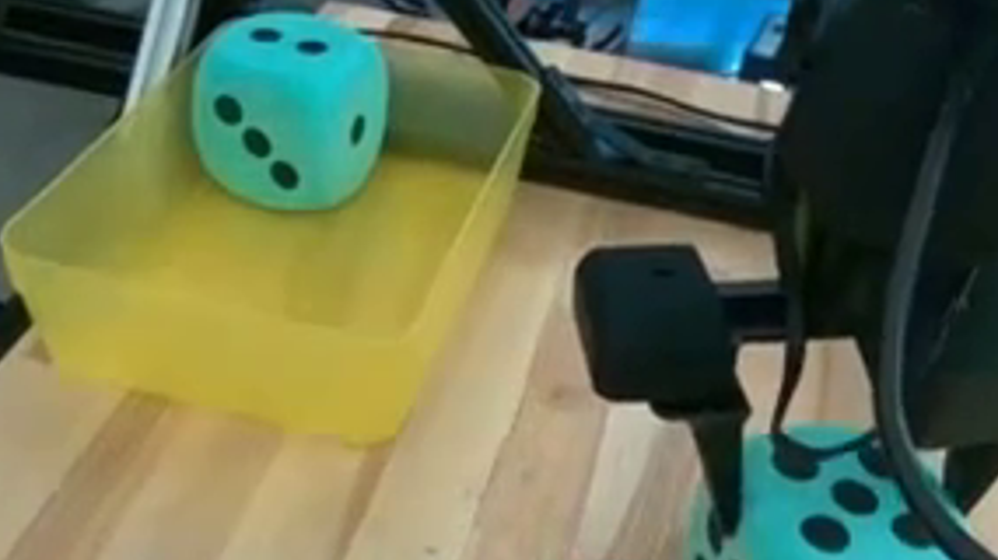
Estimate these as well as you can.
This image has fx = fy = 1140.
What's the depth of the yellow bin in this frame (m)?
0.471 m
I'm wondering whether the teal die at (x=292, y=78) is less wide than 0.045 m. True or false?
False
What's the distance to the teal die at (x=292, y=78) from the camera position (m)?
0.574 m
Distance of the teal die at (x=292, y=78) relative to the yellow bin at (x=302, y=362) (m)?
0.184 m
